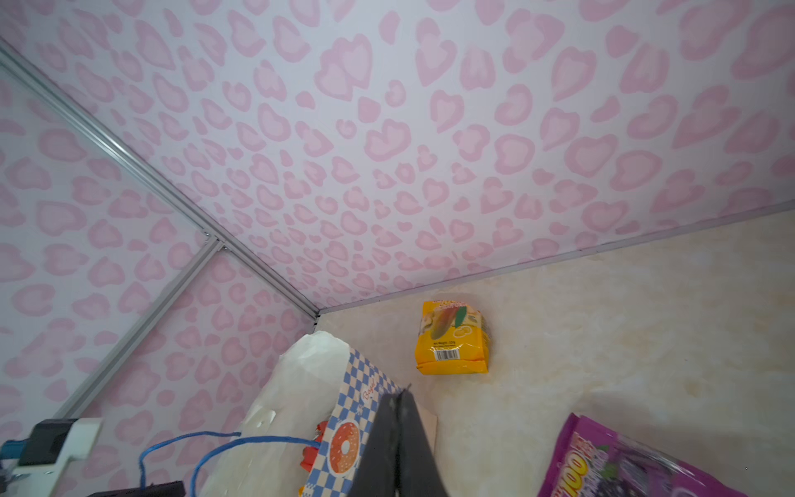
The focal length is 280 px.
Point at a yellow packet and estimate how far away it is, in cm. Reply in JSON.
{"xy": [451, 351], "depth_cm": 51.1}
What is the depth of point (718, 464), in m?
0.31
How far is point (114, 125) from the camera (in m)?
0.66
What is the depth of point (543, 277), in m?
0.58
